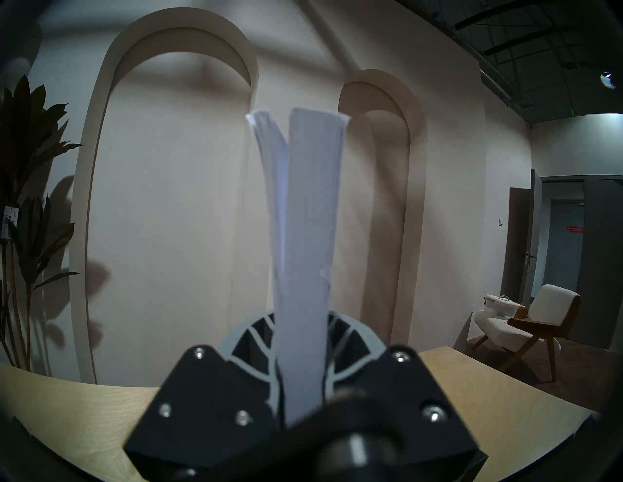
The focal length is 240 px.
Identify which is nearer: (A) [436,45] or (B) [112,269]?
(B) [112,269]

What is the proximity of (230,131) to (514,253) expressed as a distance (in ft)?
11.349

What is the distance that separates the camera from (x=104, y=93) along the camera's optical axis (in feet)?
3.211

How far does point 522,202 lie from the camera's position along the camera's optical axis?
2.683 meters

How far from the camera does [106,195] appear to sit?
42.94 inches

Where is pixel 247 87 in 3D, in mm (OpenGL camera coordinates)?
(-350, 910, -1332)

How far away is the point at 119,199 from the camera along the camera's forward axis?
44.05 inches

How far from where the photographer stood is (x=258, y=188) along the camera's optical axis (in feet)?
4.000

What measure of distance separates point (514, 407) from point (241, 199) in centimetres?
134.5

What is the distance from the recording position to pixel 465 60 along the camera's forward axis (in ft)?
6.160

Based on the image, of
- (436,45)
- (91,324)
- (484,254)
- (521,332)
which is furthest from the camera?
(484,254)

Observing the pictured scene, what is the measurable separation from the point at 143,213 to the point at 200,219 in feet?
0.978

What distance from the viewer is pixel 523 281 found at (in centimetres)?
247.2

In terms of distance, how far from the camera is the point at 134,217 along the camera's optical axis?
45.57 inches

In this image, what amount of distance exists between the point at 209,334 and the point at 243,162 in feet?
3.341

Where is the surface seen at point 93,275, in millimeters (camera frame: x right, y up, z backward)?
(-1128, -192, -1087)

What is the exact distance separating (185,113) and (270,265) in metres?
0.966

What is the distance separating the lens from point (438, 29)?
5.694ft

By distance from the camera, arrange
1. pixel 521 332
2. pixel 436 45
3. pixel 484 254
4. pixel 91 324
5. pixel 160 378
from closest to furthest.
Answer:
pixel 91 324, pixel 160 378, pixel 521 332, pixel 436 45, pixel 484 254

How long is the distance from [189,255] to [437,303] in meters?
1.859

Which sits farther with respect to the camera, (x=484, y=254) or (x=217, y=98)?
(x=484, y=254)

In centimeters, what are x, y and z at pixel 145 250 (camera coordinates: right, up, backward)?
(-85.7, -5.7, -118.9)

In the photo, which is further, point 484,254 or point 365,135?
point 484,254
